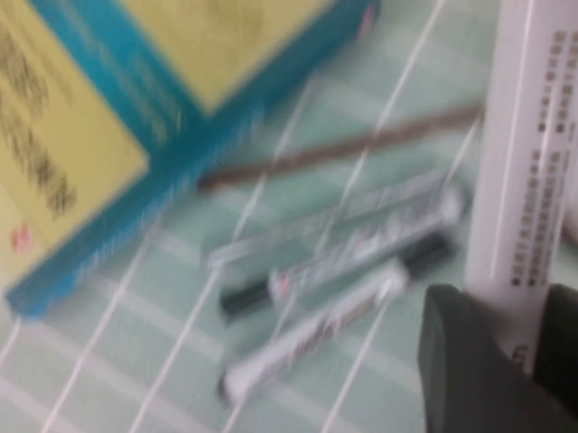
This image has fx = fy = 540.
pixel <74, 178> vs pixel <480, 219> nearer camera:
Pixel <480, 219>
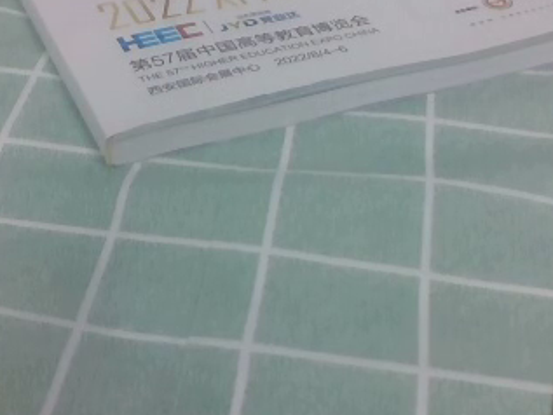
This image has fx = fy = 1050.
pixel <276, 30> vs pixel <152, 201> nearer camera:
Pixel <152, 201>
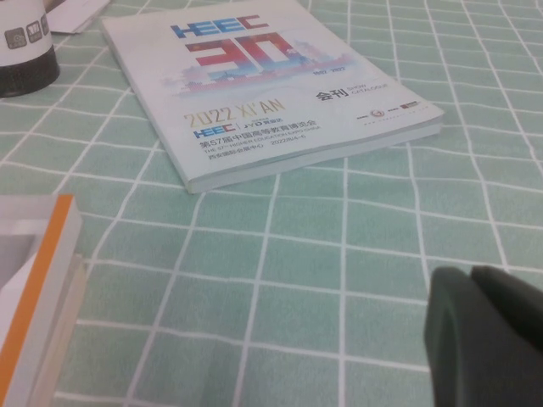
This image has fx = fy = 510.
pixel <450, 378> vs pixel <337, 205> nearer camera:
Pixel <450, 378>
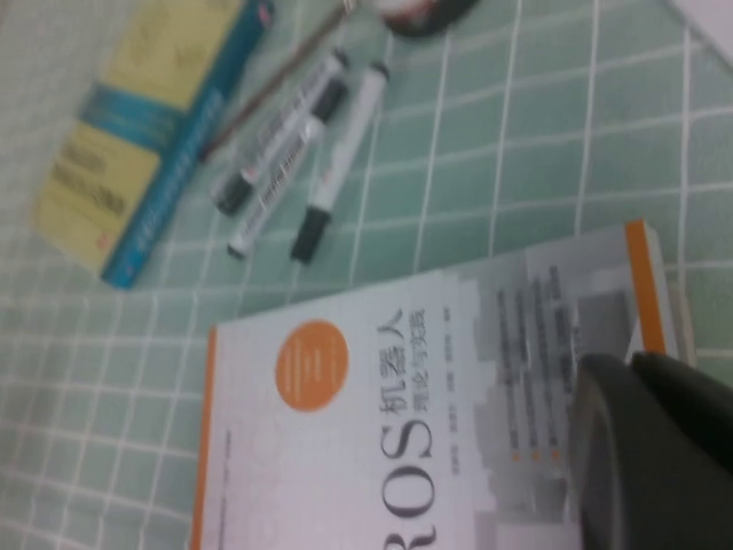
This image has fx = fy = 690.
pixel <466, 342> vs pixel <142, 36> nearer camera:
Pixel <466, 342>
